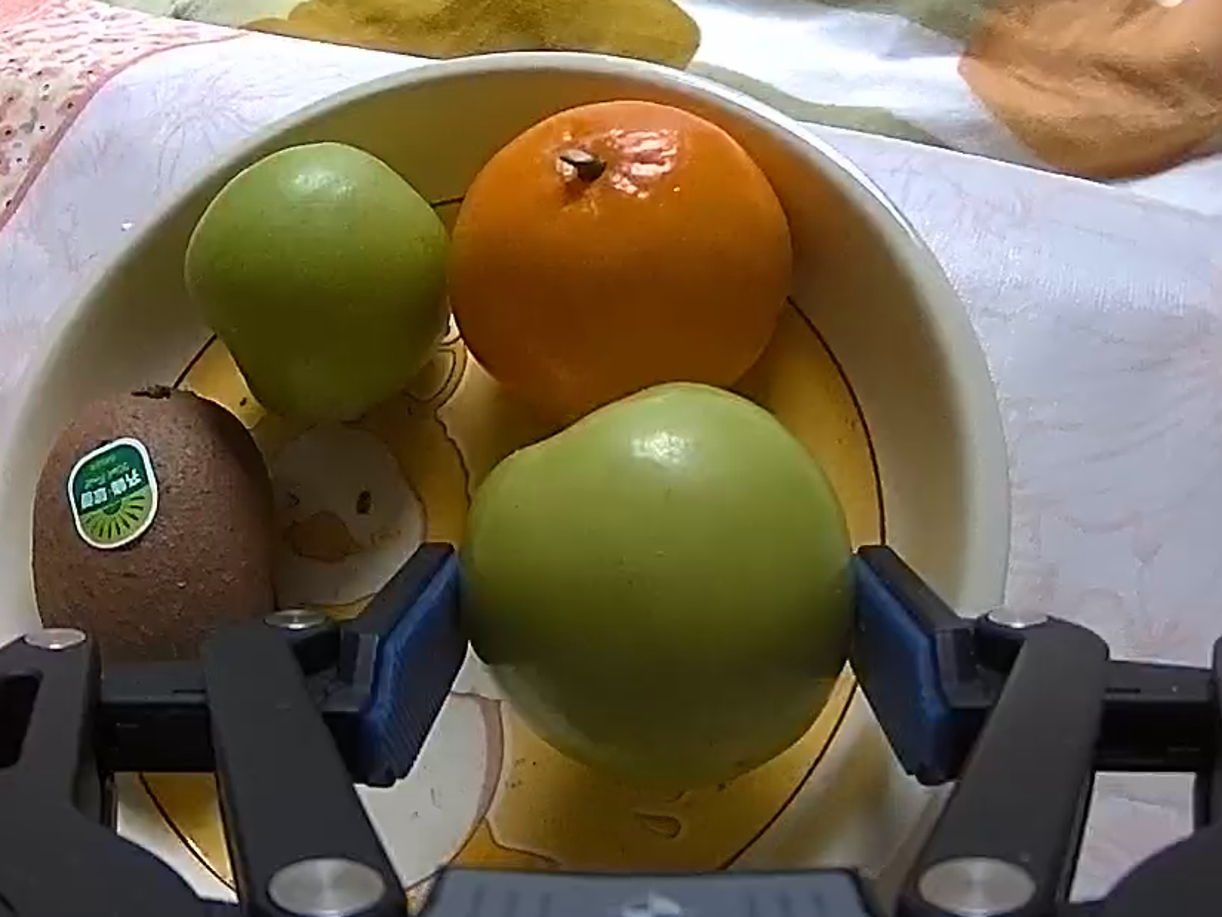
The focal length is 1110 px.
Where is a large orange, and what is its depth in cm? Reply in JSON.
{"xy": [618, 242], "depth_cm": 18.2}
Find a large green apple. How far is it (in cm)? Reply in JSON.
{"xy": [659, 562], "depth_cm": 11.8}
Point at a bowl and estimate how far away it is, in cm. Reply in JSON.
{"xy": [873, 368], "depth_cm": 19.8}
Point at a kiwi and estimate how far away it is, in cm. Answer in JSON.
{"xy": [166, 548], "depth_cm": 18.0}
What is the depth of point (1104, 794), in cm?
16.0
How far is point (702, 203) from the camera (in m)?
0.185
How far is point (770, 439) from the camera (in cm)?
13.0
